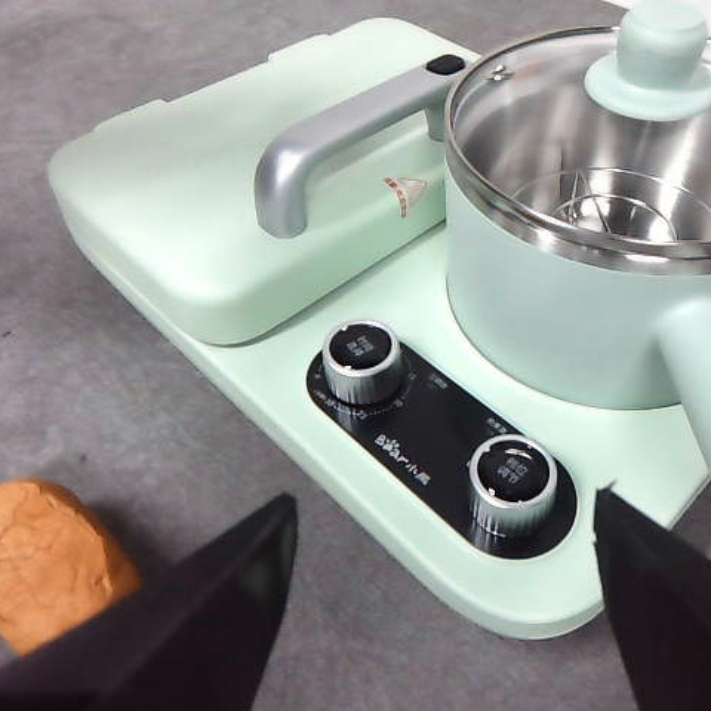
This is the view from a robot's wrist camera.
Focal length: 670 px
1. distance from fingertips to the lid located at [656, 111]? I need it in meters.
0.202 m
